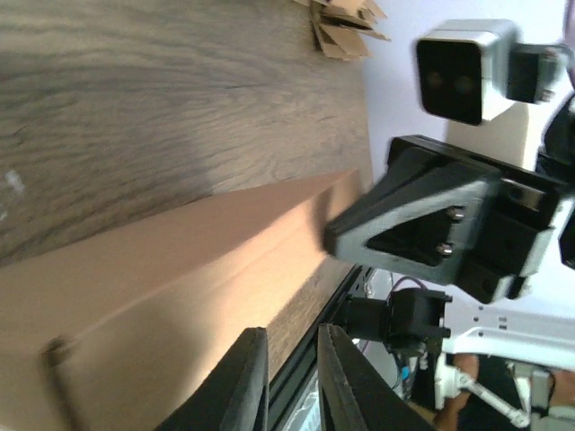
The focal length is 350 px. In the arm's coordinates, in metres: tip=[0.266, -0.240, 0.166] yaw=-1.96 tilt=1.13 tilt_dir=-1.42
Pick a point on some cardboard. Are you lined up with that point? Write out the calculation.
Cardboard: at (146, 301)
Spot straight below the gripper: (217, 333)
Error right in the picture ≈ -0.025 m
Error up in the picture ≈ 0.014 m
Picture right, in the arm's axes = (cos(yaw), sin(yaw)) = (cos(-1.96), sin(-1.96)) = (-0.379, -0.925)
Picture up, in the arm's axes = (-sin(yaw), cos(yaw)) = (0.925, -0.379)
Move = error right × picture right + error up × picture up = -0.025 × (-0.379, -0.925) + 0.014 × (0.925, -0.379) = (0.022, 0.018) m
Goal = tip + move = (0.266, -0.240) + (0.022, 0.018) = (0.288, -0.222) m
Length of the move = √(0.022² + 0.018²) = 0.028 m
Lined up (within 0.02 m)? 0.028 ≥ 0.02, so no
